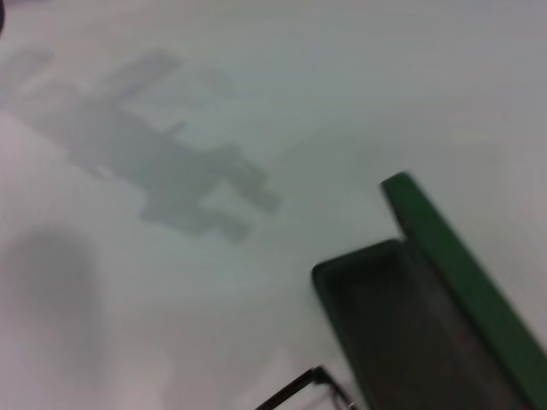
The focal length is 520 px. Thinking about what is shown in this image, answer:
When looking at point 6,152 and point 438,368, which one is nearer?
point 438,368

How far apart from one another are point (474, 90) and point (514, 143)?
0.209 feet

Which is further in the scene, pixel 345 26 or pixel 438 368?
pixel 345 26

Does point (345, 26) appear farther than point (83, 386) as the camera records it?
Yes

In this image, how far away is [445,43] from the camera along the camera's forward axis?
0.47m

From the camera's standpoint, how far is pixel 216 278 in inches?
13.10

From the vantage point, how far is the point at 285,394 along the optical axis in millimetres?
284

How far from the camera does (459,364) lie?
28.7cm

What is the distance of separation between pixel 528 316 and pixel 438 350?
0.06 m

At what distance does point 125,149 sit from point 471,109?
0.28 metres

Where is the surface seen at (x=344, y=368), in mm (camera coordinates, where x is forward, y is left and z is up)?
(291, -36, -91)

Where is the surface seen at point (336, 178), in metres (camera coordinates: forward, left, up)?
(0.378, -0.042, 0.021)

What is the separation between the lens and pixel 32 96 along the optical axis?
47.6 cm

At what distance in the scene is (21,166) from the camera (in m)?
0.42

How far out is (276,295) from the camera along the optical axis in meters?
0.32

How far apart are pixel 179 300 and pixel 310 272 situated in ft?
0.28

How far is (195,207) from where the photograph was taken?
37.3cm

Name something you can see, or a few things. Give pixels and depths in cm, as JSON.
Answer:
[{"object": "open case", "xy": [427, 317], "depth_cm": 30.7}]
